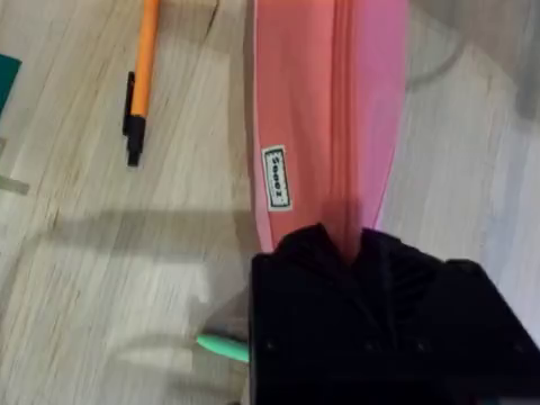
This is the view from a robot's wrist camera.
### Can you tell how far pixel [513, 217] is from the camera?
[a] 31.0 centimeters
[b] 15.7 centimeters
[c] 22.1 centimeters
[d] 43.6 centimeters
[a]

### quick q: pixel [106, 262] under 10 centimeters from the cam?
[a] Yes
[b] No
[b]

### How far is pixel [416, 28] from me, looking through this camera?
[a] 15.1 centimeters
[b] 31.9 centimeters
[b]

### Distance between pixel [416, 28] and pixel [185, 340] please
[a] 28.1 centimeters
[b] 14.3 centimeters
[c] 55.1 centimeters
[a]

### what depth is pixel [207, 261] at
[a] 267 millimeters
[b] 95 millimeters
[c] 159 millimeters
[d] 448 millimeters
[a]

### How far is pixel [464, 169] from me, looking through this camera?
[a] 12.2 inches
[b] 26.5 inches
[a]

